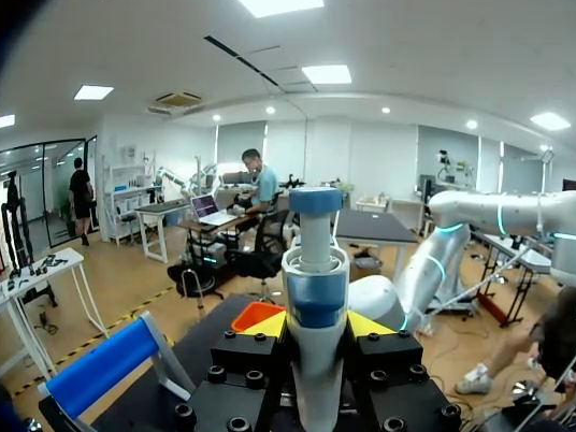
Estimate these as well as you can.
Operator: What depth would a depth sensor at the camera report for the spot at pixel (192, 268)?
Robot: Roughly 4.4 ft.
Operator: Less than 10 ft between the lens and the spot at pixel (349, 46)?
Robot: yes
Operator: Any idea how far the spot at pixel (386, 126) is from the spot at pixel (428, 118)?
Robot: Estimated: 3.4 ft.
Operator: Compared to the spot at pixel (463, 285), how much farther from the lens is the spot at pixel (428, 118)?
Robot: Close to 5.4 ft.
